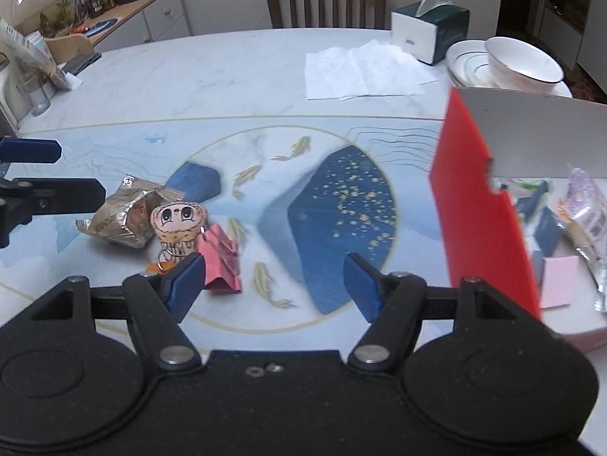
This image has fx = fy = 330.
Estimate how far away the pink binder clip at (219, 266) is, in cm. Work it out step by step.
Physical size ≈ 5.7 cm
Edge pixels: (214, 224), (223, 292)
Apparent size = √((223 - 214)² + (292 - 224)²) = 69 px
Depth = focal length · physical size / apparent size = 330 · 5.7 / 69 = 27.3 cm
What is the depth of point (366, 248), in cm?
27.4
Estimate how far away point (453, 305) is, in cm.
7.6
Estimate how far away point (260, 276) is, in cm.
26.9
